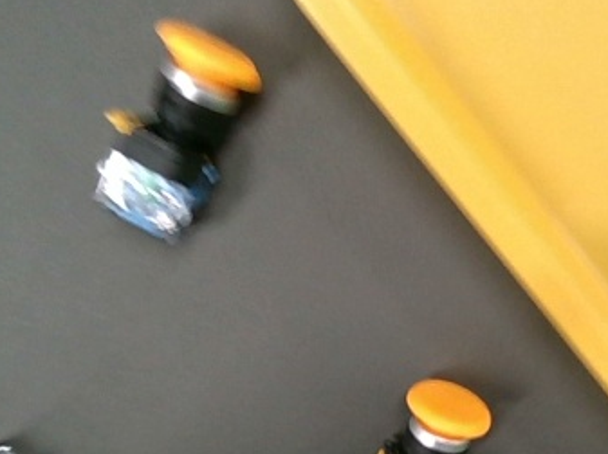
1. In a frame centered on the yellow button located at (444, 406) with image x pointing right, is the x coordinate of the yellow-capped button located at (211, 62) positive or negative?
negative
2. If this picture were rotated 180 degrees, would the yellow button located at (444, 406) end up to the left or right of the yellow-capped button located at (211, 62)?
left
